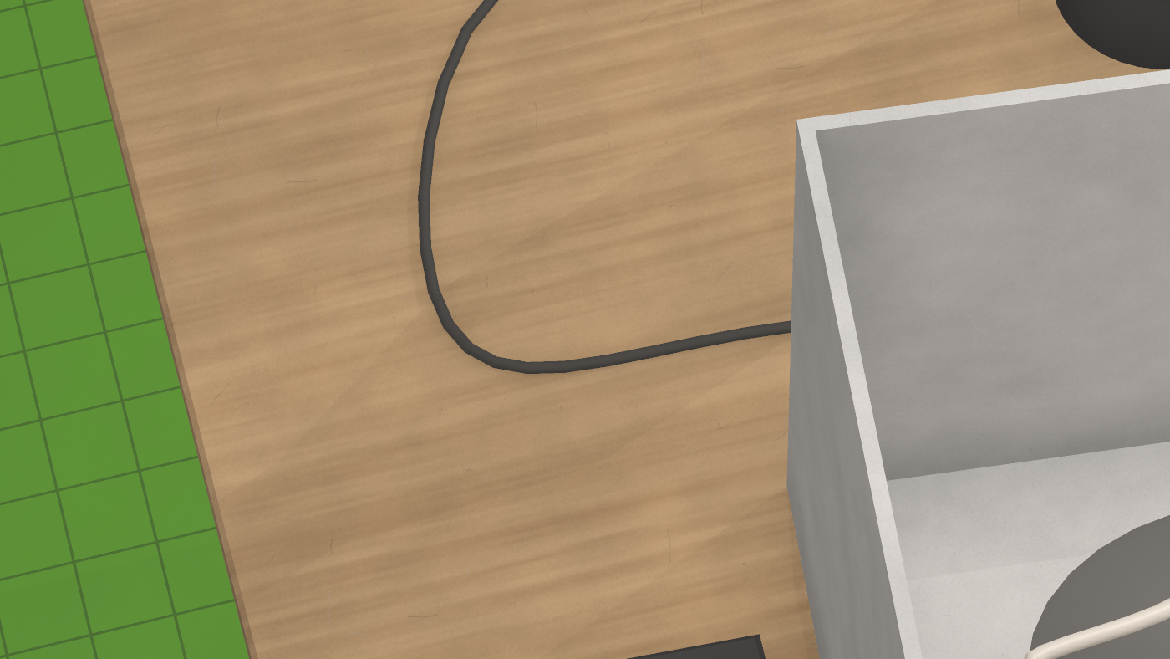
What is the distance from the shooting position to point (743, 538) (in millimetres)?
1546

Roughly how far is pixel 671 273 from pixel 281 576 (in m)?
0.174

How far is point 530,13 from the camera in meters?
1.656

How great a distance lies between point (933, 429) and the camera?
1527 millimetres

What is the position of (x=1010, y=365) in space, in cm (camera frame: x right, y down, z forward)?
(13.6, 1.2, 149.9)

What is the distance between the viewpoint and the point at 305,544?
1.549 metres

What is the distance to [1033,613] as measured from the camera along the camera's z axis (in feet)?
5.005

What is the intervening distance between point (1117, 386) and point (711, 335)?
0.145 m

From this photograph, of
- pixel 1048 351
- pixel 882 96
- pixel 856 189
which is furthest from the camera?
pixel 882 96

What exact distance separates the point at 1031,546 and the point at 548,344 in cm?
17.9

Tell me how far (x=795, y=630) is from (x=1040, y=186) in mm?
197

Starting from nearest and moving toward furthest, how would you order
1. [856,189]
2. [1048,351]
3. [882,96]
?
[856,189], [1048,351], [882,96]

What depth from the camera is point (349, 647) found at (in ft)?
5.015

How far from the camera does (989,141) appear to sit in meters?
1.383

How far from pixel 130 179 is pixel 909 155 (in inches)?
13.82

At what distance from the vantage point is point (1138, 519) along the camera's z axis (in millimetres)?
1542

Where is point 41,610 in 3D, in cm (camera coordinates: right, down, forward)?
(-26.7, 13.8, 230.4)

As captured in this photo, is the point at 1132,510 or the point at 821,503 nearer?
the point at 821,503

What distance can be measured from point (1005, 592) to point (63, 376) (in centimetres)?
93.6

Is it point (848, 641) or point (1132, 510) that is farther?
point (1132, 510)

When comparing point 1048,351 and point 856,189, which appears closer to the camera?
point 856,189

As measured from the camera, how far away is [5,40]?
2.480m

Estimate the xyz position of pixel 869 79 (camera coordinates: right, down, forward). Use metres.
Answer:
(0.100, -0.087, 1.638)
